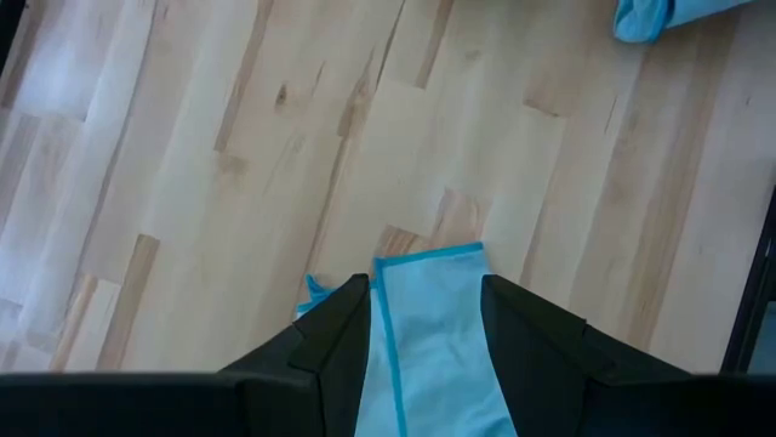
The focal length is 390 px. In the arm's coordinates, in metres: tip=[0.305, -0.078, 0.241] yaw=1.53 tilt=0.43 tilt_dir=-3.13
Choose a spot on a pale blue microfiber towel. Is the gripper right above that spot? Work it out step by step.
Pale blue microfiber towel: at (432, 395)
Spot straight below the gripper: (410, 264)
Gap right in the picture ≈ 0.017 m
Gap up in the picture ≈ -0.109 m
Picture right, in the arm's axes = (cos(yaw), sin(yaw)) = (cos(1.53), sin(1.53)) = (0.041, 0.999)
Picture up, in the arm's axes = (-sin(yaw), cos(yaw)) = (-0.999, 0.041)
Move = gap right × picture right + gap up × picture up = 0.017 × (0.041, 0.999) + (-0.109) × (-0.999, 0.041) = (0.110, 0.013) m
Goal = tip + move = (0.305, -0.078) + (0.110, 0.013) = (0.415, -0.065) m
Length of the move = √(0.110² + 0.013²) = 0.111 m
Lined up (within 0.02 m)? 0.111 ≥ 0.02, so no
